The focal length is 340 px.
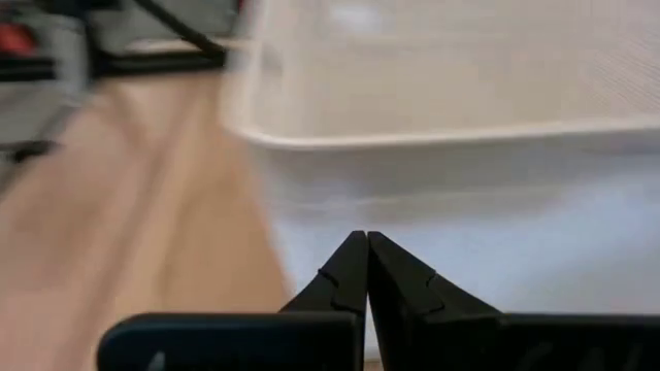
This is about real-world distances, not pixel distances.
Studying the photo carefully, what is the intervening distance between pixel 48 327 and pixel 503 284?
347mm

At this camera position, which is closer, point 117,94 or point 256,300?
point 256,300

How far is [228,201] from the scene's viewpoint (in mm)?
376

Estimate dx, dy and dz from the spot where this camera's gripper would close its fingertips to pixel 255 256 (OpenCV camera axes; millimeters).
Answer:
(-85, 49, 214)

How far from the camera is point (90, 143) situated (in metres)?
0.457

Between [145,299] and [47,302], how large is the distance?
85 mm

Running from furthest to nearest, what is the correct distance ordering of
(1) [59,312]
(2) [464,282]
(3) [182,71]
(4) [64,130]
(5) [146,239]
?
(3) [182,71] > (4) [64,130] > (5) [146,239] > (1) [59,312] > (2) [464,282]

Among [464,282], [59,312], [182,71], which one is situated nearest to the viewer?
[464,282]

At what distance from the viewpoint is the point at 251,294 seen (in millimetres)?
294

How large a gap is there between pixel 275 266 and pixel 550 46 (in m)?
0.360

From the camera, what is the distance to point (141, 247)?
331mm

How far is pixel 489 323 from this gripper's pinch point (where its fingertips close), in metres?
0.073

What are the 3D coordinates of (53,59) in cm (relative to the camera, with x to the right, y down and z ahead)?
(-52.0, -23.8, 61.6)

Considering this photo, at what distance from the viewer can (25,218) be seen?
14.10 inches

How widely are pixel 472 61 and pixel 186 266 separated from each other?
36.4cm

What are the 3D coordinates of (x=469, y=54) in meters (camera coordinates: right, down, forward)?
(0.150, -0.144, 0.360)

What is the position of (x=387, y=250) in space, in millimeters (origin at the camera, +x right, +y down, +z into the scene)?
(14, 17, 87)

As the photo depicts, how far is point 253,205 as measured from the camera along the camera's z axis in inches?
14.60

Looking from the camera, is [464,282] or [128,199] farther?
[128,199]

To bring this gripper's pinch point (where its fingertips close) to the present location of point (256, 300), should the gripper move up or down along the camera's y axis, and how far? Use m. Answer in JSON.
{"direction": "down", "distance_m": 0.080}

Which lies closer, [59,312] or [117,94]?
[59,312]

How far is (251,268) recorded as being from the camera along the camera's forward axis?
0.313 meters

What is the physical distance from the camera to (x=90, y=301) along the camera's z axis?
29.0cm

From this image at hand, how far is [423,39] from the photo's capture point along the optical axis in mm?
353

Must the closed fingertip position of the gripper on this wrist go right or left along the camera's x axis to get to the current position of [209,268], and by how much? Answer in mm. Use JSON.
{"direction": "left", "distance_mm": 125}

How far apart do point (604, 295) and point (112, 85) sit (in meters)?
0.710

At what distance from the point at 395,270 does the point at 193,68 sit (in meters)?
0.651
